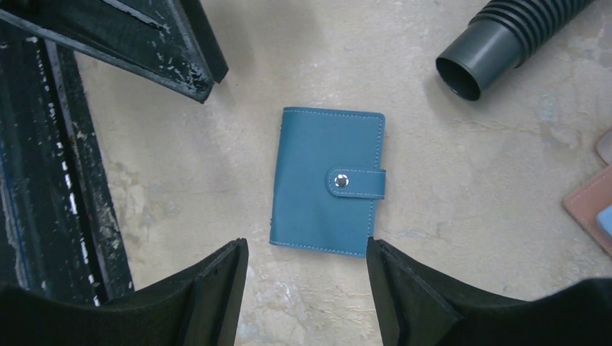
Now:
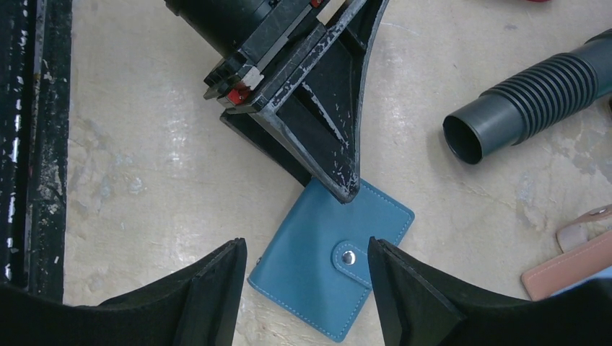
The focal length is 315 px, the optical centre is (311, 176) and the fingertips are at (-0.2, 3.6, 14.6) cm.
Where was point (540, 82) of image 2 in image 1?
out of view
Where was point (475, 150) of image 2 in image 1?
[476, 85]
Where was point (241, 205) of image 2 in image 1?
[262, 202]
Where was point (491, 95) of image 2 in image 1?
[479, 22]
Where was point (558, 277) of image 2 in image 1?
[606, 192]
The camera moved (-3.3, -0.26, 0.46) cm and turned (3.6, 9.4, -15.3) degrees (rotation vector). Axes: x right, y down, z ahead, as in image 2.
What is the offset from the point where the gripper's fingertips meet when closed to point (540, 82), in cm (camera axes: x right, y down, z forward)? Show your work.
Same point in image 1: out of view, so can't triangulate
Estimated depth ≈ 21.6 cm
Right of the camera ≈ 16.0 cm
Down from the camera ≈ -6.6 cm
Offset = (right, down, depth) − fingertips = (16.0, -6.6, 21.6) − (-0.2, 3.6, 14.6) = (16.2, -10.2, 7.0) cm
Between the fingers? no
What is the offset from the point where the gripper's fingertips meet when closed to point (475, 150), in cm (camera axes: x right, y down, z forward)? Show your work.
Same point in image 1: (476, 85)
Lens distortion: small
Without the rotation = (476, 85) rotated by (-3.6, -9.4, 15.3) degrees = (428, 148)
Parallax in x = 428 − 475 = -47 px
Pixels from centre = 428 − 311 = 117 px
Depth = (focal length × move right − pixels from centre × move ahead) ÷ parallax = (315 × (-3.3) − 117 × 0.46) ÷ (-47) = (-1039.5 − 53.82) ÷ (-47) = -1093.32 ÷ (-47) = 23.3 cm
Right of the camera ≈ 12.4 cm
Down from the camera ≈ -1.9 cm
Offset = (right, down, depth) − fingertips = (12.4, -1.9, 23.3) − (-0.2, 3.6, 14.6) = (12.6, -5.5, 8.7) cm
Between the fingers? no
